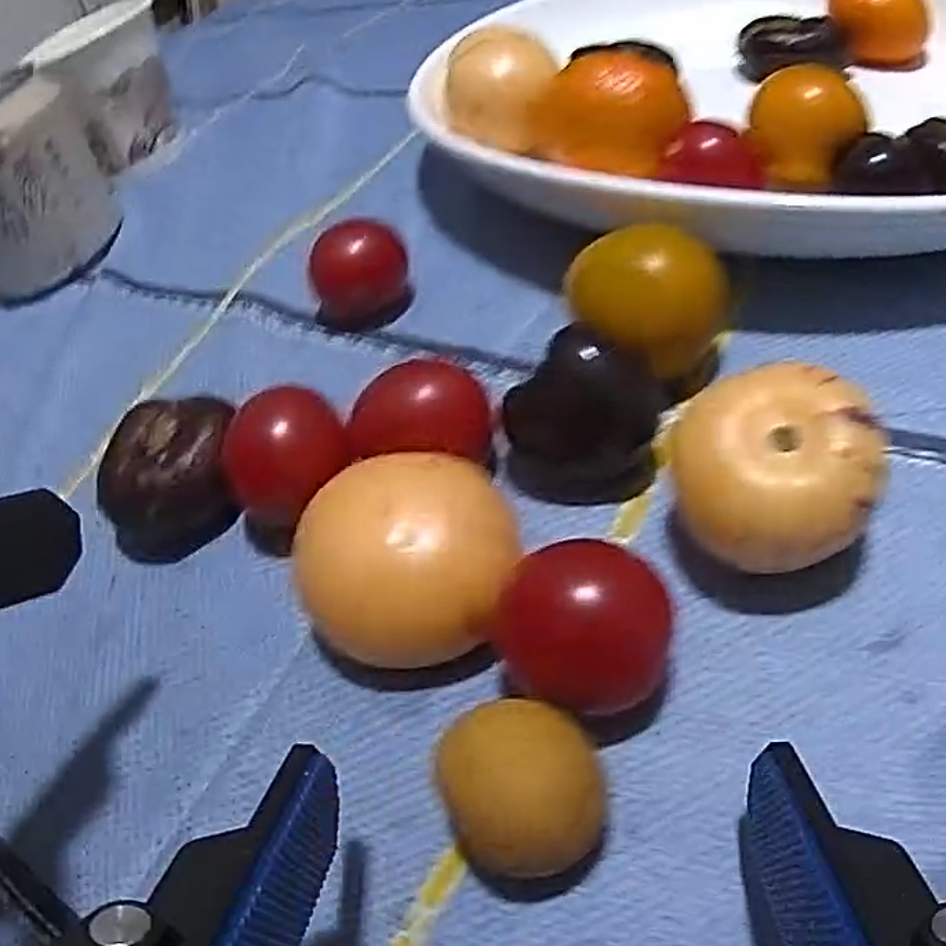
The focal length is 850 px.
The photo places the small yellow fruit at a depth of twelve centimetres.
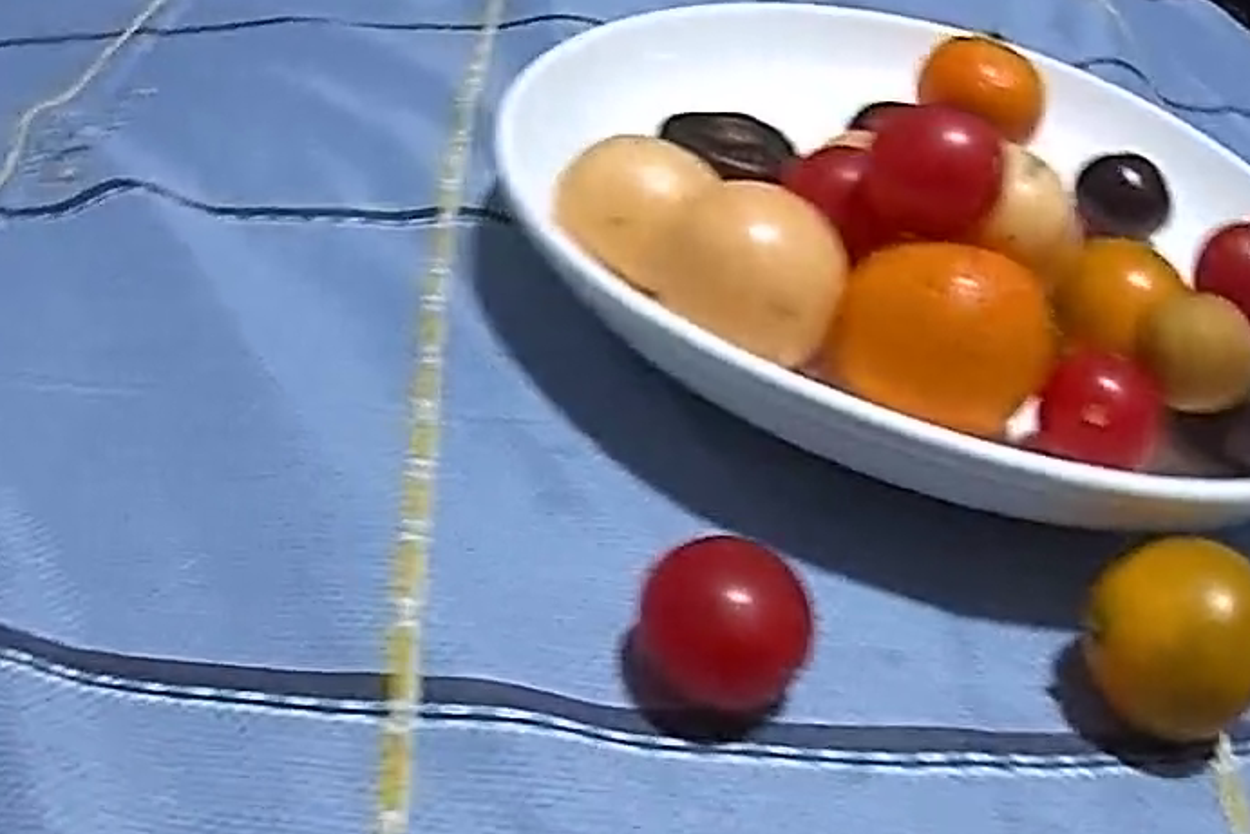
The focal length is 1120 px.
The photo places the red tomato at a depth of eighteen centimetres.
